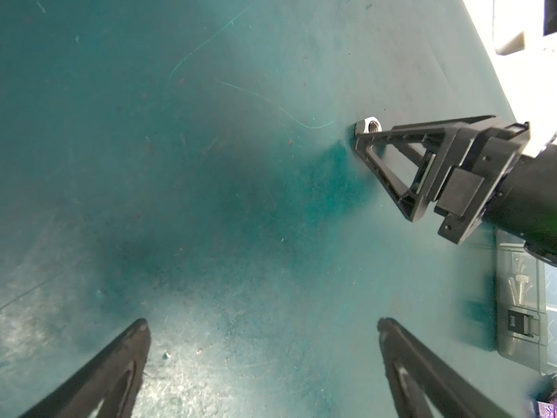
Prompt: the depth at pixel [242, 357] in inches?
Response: 6.1 inches

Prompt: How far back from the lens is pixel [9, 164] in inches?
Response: 3.9 inches

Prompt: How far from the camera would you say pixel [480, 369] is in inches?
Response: 13.0 inches

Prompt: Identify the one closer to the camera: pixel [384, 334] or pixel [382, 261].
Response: Pixel [384, 334]

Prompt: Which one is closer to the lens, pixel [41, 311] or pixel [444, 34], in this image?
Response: Pixel [41, 311]

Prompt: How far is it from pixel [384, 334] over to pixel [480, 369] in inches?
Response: 14.0 inches

